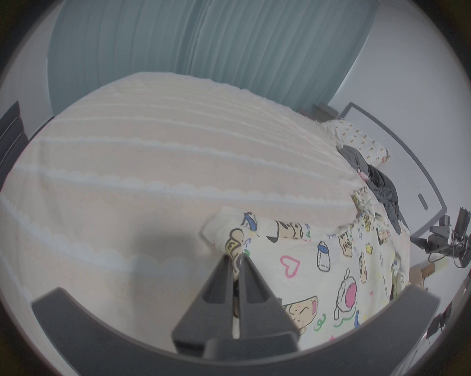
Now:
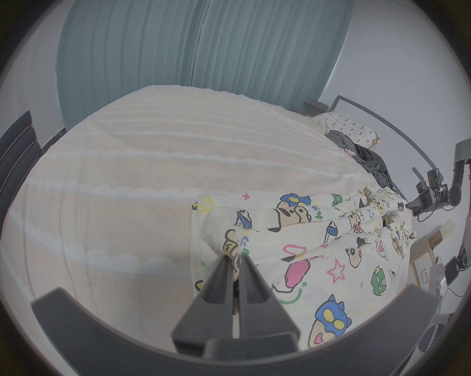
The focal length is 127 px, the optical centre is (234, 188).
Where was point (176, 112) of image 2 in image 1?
[143, 119]
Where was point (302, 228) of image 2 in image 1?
moved
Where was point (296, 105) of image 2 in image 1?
[304, 106]
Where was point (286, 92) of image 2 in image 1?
[295, 92]
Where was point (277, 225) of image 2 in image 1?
moved
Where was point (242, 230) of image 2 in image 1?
moved
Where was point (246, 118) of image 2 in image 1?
[249, 128]
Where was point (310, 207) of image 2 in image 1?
moved
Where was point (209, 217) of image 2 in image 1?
moved
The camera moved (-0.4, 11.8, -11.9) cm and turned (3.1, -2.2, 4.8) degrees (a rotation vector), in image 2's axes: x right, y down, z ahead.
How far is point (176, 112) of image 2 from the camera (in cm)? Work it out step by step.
Match in image 1: (143, 119)
Lens distortion: too large to triangulate
Estimated depth ~ 32.2 cm
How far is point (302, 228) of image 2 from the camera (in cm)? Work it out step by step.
Match in image 1: it moved, so can't triangulate
Estimated depth ~ 11.1 cm
